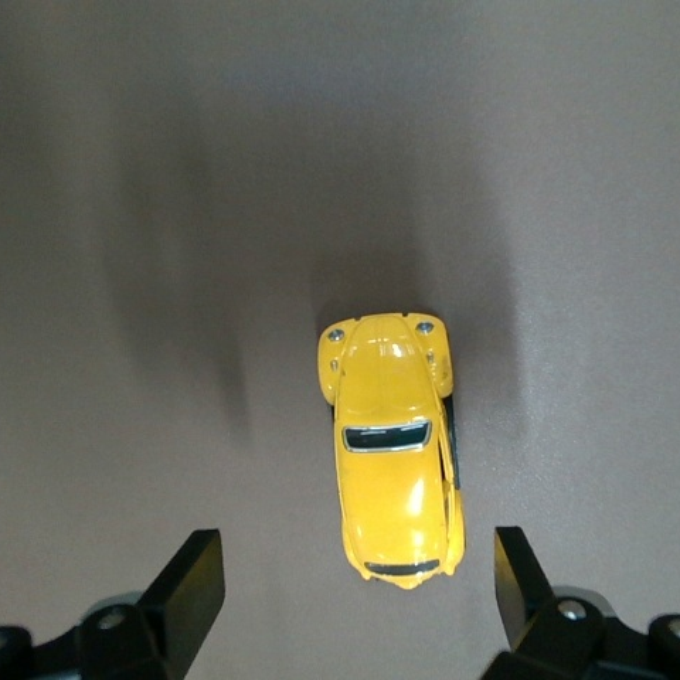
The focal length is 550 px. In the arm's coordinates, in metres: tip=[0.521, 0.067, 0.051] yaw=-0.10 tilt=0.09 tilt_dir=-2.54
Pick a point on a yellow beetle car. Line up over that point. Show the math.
Yellow beetle car: at (384, 361)
Where the gripper would land: (366, 514)
Gap right in the image ≈ 0.006 m
Gap up in the image ≈ 0.050 m
Image right, in the arm's axes = (cos(yaw), sin(yaw)) = (cos(-0.10), sin(-0.10)) = (0.995, -0.100)
Image up, in the arm's axes = (-sin(yaw), cos(yaw)) = (0.100, 0.995)
Move = gap right × image right + gap up × image up = 0.006 × (0.995, -0.100) + 0.050 × (0.100, 0.995) = (0.011, 0.049) m
Goal = tip + move = (0.521, 0.067) + (0.011, 0.049) = (0.532, 0.116) m
Distance to move = √(0.011² + 0.049²) = 0.050 m
Lined up before the move (within 0.02 m)? 0.050 ≥ 0.02, so no
